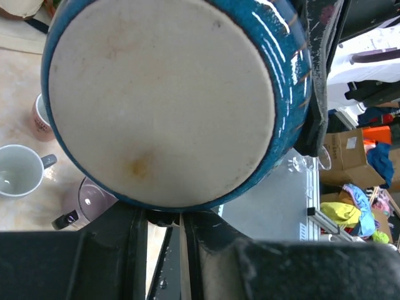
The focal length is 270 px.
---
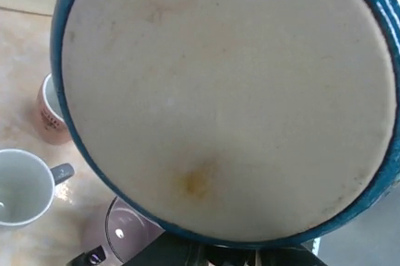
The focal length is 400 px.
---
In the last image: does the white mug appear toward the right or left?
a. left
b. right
a
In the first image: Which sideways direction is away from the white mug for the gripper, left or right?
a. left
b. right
b
